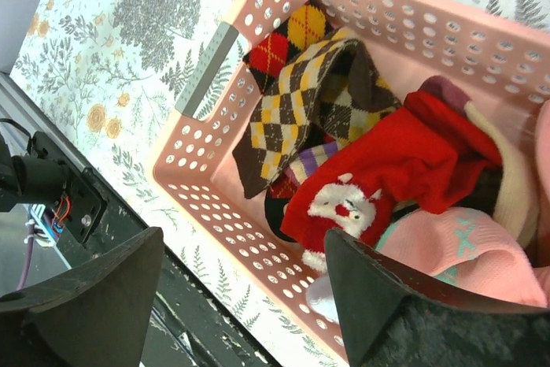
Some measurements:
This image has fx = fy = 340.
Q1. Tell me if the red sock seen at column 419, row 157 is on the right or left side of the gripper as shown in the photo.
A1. right

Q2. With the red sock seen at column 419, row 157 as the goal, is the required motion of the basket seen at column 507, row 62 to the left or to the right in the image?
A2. left

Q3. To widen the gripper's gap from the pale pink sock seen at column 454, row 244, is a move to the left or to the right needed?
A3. left

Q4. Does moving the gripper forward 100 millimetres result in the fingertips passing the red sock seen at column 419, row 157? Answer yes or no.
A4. yes

